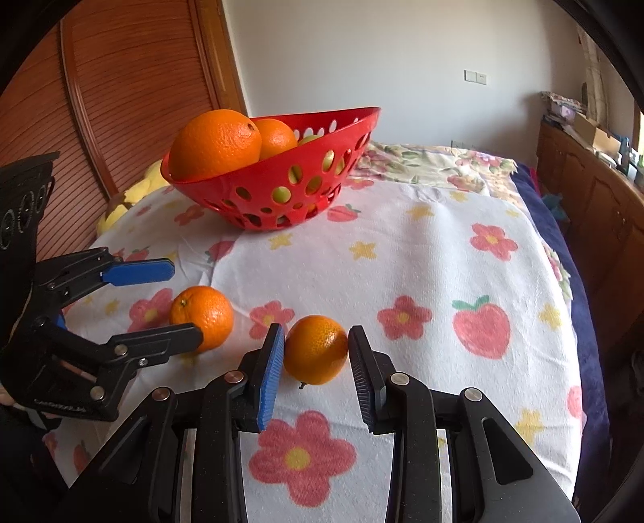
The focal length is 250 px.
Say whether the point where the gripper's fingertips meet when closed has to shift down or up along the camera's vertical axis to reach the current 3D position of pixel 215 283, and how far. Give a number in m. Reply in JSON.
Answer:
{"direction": "up", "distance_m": 0.021}

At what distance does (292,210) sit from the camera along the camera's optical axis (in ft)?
0.70

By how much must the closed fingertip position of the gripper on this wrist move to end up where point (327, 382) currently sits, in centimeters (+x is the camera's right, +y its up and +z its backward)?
(0.5, -3.1, -0.4)

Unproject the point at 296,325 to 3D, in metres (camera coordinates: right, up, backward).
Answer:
(-0.010, -0.030, -0.125)

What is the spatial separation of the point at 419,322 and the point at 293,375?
8.7 centimetres

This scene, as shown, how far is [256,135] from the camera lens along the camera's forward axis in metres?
0.17

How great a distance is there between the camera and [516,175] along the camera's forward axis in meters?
0.79

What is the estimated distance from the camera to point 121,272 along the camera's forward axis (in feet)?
0.46

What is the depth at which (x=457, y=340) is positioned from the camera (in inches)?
5.32

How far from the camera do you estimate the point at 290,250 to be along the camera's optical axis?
0.22 meters

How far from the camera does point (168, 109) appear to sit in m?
0.76

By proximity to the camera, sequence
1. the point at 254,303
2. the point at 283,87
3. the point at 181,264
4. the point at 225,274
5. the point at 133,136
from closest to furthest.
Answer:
the point at 254,303 → the point at 225,274 → the point at 181,264 → the point at 133,136 → the point at 283,87

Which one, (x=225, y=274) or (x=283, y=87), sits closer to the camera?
(x=225, y=274)

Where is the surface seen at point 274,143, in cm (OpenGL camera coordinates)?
(-4.7, 13.8, -25.3)

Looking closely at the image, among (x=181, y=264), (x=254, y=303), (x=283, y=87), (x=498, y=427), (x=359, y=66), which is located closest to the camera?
(x=498, y=427)

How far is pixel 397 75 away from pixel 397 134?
1.612 ft

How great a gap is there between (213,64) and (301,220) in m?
1.26

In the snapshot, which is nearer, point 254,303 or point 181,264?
point 254,303

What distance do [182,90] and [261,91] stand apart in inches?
47.41

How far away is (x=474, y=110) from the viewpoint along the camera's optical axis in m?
1.27

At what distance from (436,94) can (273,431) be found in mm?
2011

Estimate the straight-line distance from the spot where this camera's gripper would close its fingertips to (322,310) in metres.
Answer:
0.04

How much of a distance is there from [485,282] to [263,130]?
10.73 inches

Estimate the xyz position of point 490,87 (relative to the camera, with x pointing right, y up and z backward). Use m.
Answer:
(1.245, 1.275, -1.073)

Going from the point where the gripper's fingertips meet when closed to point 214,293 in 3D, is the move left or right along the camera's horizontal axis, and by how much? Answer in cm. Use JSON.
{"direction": "left", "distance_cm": 6.7}

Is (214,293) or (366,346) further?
(214,293)

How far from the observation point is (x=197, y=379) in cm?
14.1
